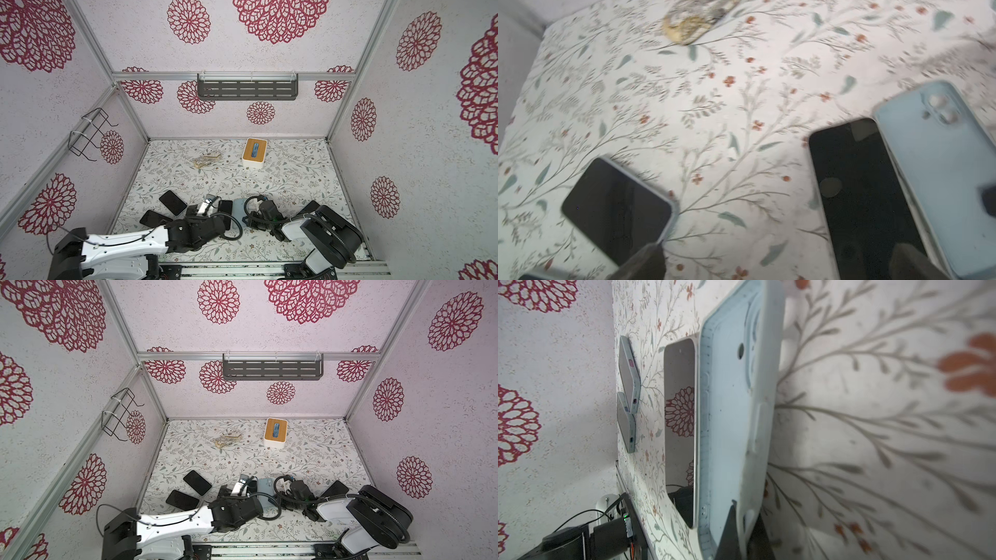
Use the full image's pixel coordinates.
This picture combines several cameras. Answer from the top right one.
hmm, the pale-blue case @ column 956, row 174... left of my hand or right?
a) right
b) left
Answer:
a) right
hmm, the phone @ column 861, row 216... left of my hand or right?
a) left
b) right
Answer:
b) right
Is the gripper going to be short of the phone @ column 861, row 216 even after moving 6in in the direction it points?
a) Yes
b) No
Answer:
b) No
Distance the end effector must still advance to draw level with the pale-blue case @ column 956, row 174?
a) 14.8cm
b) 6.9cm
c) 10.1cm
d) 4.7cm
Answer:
c) 10.1cm
